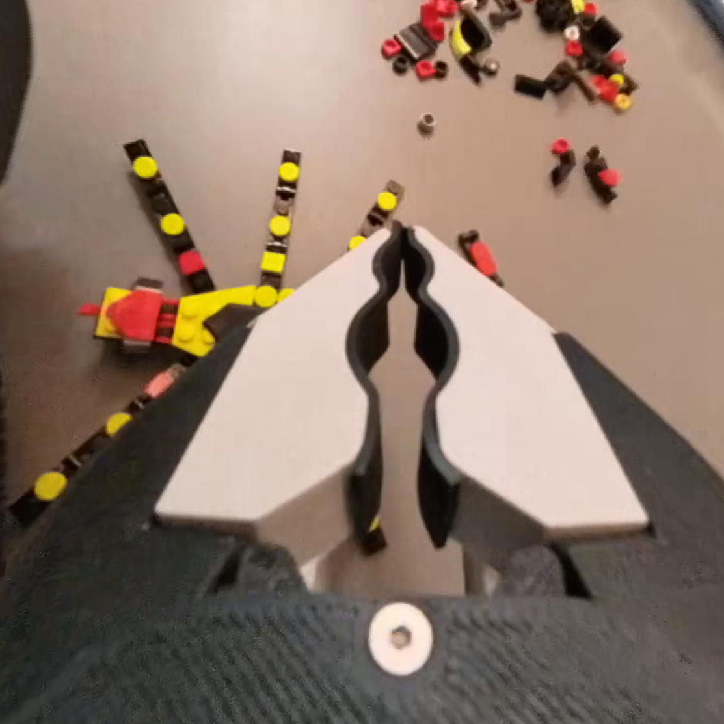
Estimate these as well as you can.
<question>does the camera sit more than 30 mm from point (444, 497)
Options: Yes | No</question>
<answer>Yes</answer>
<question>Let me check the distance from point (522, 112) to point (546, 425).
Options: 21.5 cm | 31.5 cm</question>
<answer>21.5 cm</answer>
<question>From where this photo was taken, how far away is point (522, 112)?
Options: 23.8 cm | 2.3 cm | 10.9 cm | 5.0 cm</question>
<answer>23.8 cm</answer>
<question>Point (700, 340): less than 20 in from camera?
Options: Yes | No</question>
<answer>Yes</answer>
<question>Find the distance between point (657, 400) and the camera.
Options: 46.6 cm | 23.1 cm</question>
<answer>23.1 cm</answer>
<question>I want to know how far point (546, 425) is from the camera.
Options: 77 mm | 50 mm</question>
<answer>77 mm</answer>
